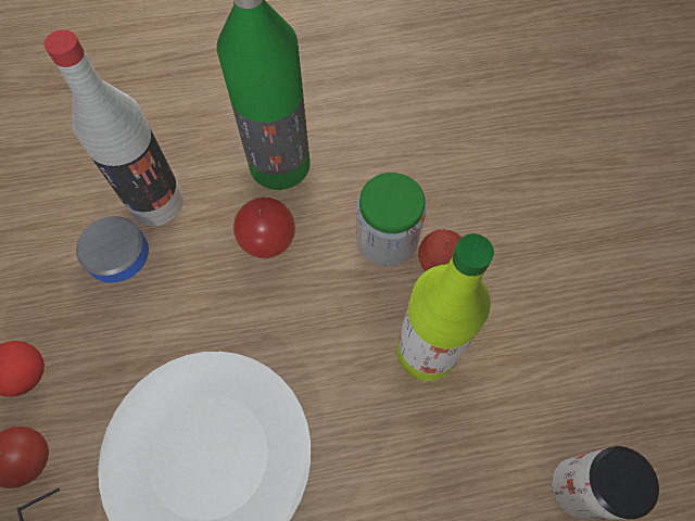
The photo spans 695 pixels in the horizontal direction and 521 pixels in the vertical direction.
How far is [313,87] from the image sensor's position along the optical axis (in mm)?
903

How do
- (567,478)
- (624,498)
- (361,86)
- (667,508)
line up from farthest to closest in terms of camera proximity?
(361,86)
(667,508)
(567,478)
(624,498)

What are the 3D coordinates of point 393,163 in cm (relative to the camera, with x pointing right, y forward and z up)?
(6.7, 84.7, 14.0)

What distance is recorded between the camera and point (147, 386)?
0.701 meters

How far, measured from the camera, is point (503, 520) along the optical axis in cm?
65.7

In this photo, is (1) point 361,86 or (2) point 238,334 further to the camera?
(1) point 361,86

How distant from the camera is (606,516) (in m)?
0.570

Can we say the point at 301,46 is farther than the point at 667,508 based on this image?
Yes

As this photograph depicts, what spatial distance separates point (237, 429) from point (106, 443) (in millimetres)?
148

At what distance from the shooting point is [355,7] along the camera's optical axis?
38.20 inches

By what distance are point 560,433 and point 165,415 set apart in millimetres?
470

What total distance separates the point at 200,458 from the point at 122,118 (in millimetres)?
391

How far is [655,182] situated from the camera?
2.739ft

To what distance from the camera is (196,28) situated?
3.119 ft

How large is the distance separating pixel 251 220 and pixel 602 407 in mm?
484

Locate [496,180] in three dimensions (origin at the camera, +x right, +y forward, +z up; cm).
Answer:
(21.3, 83.6, 11.4)

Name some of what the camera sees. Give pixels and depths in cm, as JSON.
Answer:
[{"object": "plate", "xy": [205, 444], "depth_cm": 68.6}, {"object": "can", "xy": [606, 485], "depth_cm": 55.8}, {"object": "bottle", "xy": [116, 136], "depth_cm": 63.2}]

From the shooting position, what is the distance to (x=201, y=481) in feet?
2.197
